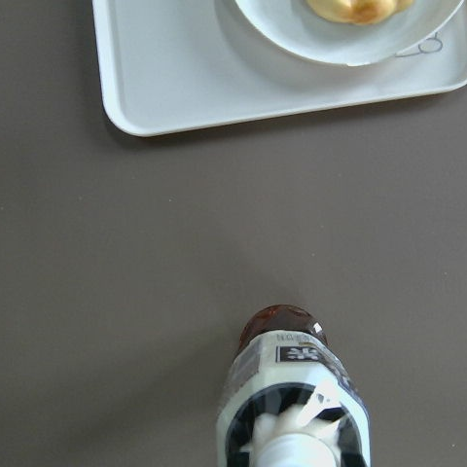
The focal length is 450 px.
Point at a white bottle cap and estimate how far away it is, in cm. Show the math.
Location: (297, 449)
Edges: (262, 450), (330, 450)
Size in the image = 330 − 262 = 68 px
Real size ≈ 2.5 cm
Distance = focal length × real size / size in the image = 450 × 2.5 / 68 = 16.5 cm
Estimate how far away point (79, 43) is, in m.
0.386
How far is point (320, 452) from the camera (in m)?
0.160
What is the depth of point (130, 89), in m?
0.379
